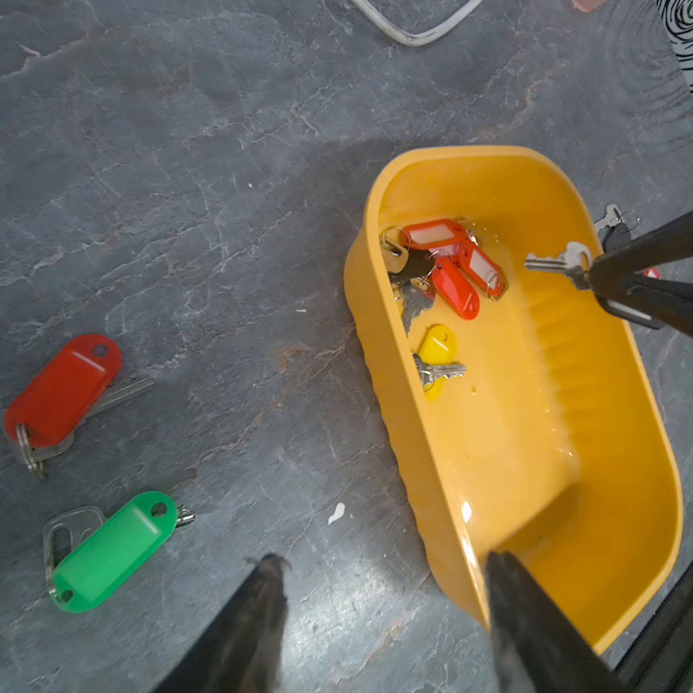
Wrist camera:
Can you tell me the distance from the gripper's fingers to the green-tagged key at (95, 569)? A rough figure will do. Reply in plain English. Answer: Roughly 13 cm.
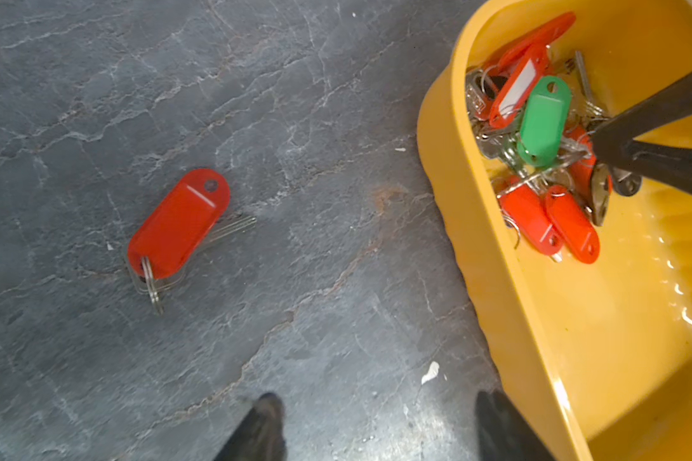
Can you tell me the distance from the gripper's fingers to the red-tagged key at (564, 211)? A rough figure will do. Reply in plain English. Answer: Roughly 18 cm.
